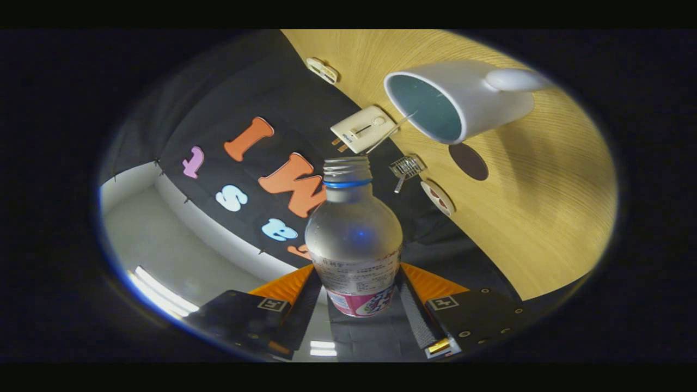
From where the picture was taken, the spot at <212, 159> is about twenty-seven inches away.
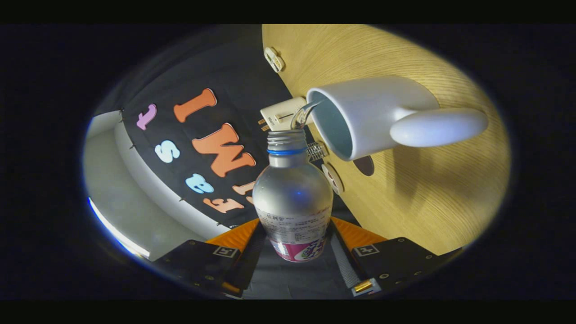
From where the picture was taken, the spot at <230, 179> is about forty-one inches away.
